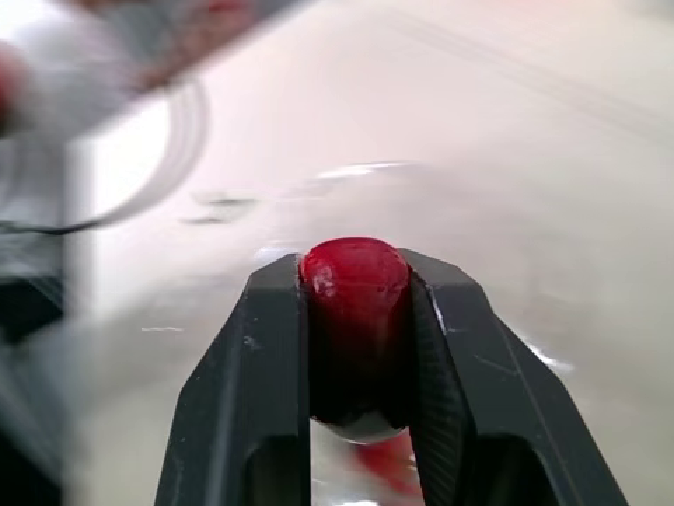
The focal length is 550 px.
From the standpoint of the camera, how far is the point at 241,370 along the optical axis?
63mm

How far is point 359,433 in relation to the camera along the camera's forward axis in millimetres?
84

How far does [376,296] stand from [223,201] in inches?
15.54

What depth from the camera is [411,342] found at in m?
0.081

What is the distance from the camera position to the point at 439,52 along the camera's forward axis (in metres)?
0.486

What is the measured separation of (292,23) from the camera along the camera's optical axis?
0.728m

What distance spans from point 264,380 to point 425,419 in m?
0.025

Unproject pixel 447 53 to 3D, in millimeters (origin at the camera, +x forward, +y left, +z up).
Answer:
(478, -97, 175)

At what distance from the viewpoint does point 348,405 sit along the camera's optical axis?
80mm

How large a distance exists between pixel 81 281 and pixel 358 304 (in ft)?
1.515

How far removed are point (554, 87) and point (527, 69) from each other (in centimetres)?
3.8

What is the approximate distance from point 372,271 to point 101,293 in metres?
0.422

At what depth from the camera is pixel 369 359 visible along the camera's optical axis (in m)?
0.078

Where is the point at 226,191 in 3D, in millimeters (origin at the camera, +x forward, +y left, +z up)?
(466, 96, 53)

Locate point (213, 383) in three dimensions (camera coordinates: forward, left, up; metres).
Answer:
(0.064, 0.015, -0.015)

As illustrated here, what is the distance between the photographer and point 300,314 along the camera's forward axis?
0.234ft

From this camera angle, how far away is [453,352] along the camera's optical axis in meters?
0.067
